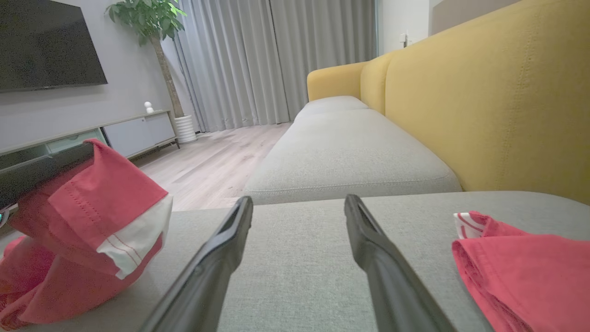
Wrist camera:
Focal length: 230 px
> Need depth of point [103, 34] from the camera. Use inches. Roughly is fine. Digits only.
91
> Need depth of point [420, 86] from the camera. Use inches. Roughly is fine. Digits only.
32
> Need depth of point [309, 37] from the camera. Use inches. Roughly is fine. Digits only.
122
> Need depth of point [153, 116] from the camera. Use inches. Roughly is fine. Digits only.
99
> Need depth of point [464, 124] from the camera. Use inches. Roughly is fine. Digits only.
21
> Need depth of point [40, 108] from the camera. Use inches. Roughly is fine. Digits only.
69
